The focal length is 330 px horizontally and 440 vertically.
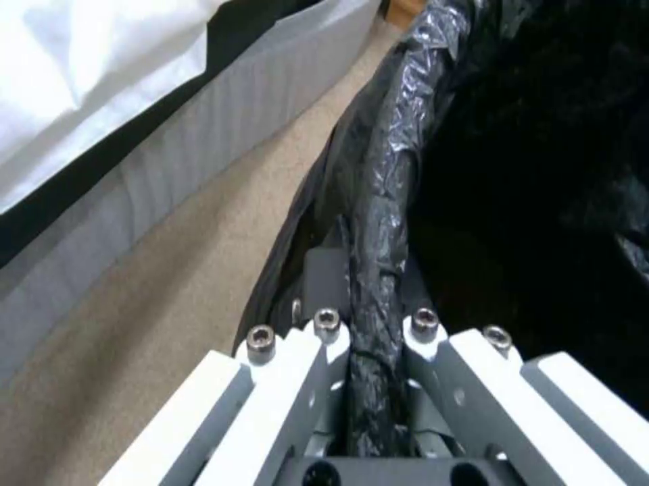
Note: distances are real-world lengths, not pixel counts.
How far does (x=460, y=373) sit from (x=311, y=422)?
0.037m

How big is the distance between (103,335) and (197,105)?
0.929 ft

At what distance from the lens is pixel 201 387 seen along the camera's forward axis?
74 millimetres

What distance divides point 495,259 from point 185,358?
415mm

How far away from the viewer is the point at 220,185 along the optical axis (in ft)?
2.097

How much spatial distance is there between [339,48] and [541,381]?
82.8cm

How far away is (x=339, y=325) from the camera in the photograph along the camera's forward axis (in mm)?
92

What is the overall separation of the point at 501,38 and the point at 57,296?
52.9 cm

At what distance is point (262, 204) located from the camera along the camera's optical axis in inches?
25.46

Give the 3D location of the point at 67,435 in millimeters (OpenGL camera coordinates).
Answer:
(-314, -178, -398)

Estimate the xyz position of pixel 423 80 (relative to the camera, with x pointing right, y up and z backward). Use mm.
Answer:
(36, 45, -121)

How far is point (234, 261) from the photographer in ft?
1.869

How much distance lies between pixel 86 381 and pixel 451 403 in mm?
503

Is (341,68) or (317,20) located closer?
(317,20)

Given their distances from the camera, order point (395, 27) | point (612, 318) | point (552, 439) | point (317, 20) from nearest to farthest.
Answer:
point (552, 439), point (612, 318), point (317, 20), point (395, 27)

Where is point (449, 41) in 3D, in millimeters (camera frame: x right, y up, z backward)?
(49, 59, -129)

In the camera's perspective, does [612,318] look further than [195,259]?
No

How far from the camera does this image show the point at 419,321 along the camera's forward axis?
9.0 centimetres

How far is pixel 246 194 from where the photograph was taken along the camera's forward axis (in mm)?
647

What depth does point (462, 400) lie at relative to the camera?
7.6 centimetres

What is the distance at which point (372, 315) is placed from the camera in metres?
0.092

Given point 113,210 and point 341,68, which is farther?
point 341,68

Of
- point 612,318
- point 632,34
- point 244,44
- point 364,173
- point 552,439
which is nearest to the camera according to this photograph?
point 552,439
